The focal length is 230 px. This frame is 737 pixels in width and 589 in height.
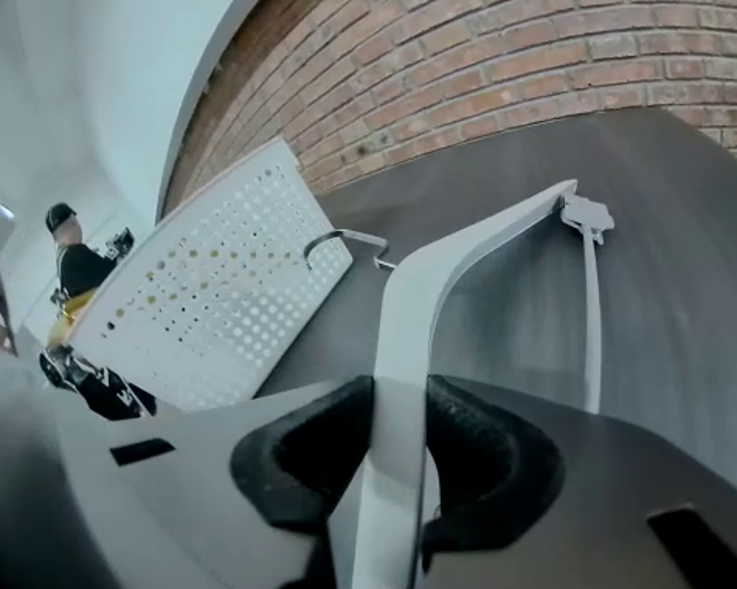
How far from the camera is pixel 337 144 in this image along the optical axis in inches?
27.60

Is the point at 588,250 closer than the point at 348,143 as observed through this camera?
Yes

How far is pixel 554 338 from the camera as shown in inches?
5.75

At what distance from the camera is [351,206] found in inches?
23.14

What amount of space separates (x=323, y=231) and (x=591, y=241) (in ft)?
1.051

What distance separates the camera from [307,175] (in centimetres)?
87.6

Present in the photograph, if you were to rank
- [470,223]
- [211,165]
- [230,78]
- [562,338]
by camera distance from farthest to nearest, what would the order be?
[211,165] > [230,78] > [470,223] > [562,338]

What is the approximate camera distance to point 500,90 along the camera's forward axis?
0.366 m

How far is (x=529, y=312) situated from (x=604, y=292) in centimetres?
6.6

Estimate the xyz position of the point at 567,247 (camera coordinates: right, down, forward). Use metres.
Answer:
(0.192, -0.041, 0.177)

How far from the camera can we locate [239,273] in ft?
0.853

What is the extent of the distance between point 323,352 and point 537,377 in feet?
0.735

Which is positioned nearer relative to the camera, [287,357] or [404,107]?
[287,357]

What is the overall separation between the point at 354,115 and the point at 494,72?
414 millimetres

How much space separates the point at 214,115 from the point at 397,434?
1348 millimetres

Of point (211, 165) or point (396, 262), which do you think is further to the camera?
point (211, 165)

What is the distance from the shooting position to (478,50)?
0.315 m

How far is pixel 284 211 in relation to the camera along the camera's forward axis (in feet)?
0.930

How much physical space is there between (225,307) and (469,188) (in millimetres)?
400

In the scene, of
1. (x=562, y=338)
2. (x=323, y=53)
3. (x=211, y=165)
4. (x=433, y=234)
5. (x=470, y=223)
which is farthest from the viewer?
(x=211, y=165)

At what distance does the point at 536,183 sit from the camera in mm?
263

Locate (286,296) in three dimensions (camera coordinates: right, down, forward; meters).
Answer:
(-0.109, 0.004, 0.308)

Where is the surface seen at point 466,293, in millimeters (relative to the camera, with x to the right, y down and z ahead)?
(97, 1, 222)
